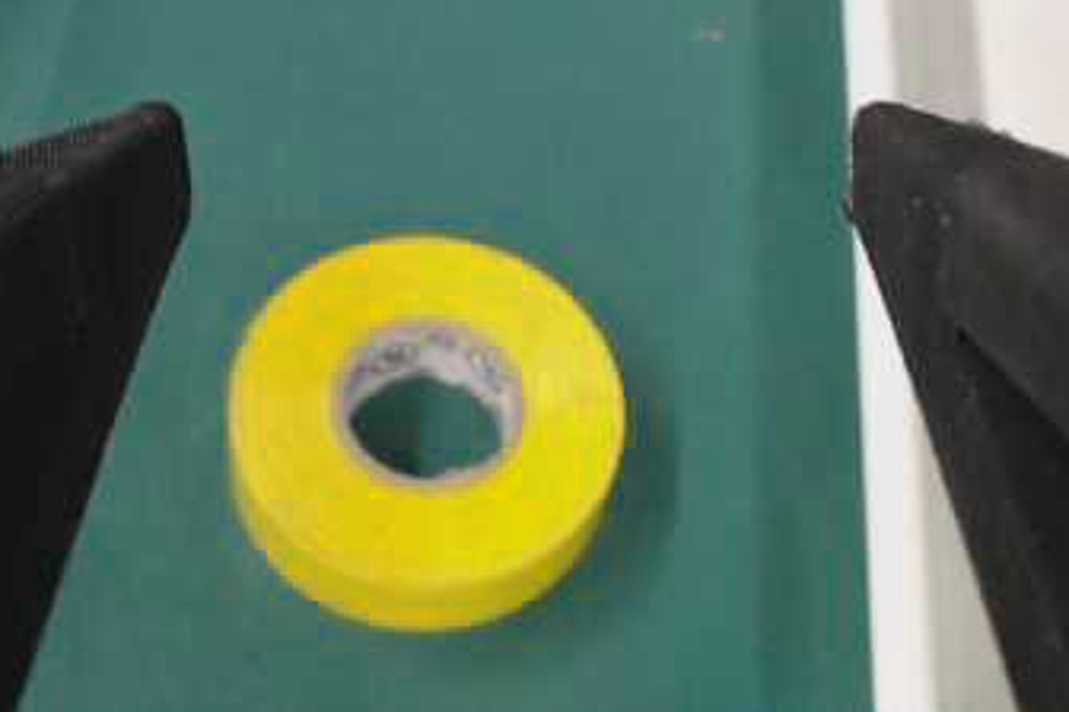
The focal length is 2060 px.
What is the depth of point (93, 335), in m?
0.135
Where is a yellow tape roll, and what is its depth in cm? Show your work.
Pixel: (399, 551)
Edge pixels: (230, 432), (625, 432)
Size in the image = 625 - 230 = 395 px
True size ≈ 7.2 cm
Depth = focal length * true size / size in the image = 2060 * 7.2 / 395 = 37.5 cm
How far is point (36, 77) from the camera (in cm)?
43.6
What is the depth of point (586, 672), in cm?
37.0
